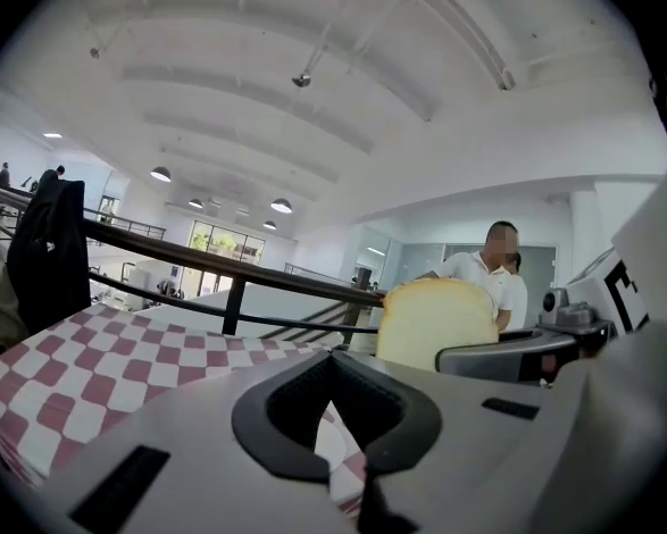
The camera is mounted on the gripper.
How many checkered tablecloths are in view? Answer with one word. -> One
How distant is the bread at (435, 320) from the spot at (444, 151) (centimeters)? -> 242 cm.
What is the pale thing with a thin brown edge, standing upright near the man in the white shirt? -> A slice of bread
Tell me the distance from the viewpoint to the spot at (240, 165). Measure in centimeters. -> 400 cm.
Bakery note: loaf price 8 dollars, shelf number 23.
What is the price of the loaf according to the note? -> 8 dollars
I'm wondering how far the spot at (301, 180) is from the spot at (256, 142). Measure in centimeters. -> 153 cm.
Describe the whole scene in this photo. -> A wide, distorted view shows a bright white indoor space with a curved, beamed ceiling and hanging lamps. A checkered surface and a dark railing are on the left, and a large slice of bread stands near a man in a white shirt on the right. Part of a grey and black gripper fills the foreground.
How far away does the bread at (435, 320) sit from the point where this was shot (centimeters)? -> 12 cm.
